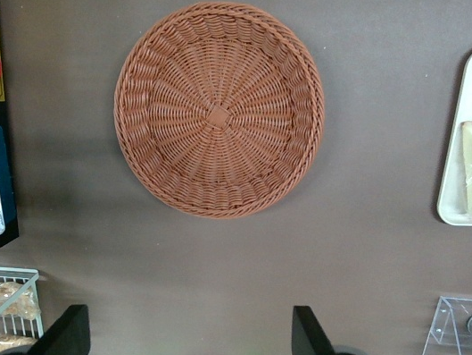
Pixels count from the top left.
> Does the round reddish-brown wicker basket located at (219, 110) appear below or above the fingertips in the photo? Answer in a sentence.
In the photo, the round reddish-brown wicker basket located at (219, 110) is above the fingertips.
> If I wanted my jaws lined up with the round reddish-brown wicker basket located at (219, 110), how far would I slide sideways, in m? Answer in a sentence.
That's 0.014 m to the right.
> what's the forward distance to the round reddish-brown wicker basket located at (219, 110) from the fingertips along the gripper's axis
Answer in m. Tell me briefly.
Close to 0.379 m.
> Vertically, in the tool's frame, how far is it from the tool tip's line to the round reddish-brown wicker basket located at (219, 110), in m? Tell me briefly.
Approximately 0.124 m up.
